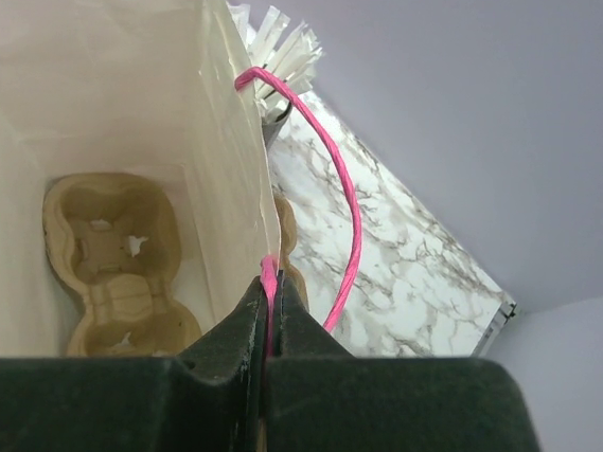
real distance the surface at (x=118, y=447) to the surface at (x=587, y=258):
76.6 cm
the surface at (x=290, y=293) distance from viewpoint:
12.5 cm
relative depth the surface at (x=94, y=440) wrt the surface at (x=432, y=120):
-64.8 cm
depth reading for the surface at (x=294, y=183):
71.2 cm
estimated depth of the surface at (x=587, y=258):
64.5 cm
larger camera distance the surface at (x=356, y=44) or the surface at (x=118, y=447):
the surface at (x=356, y=44)
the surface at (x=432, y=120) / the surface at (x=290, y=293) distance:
62.3 cm
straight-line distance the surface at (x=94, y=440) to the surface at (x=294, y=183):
68.8 cm
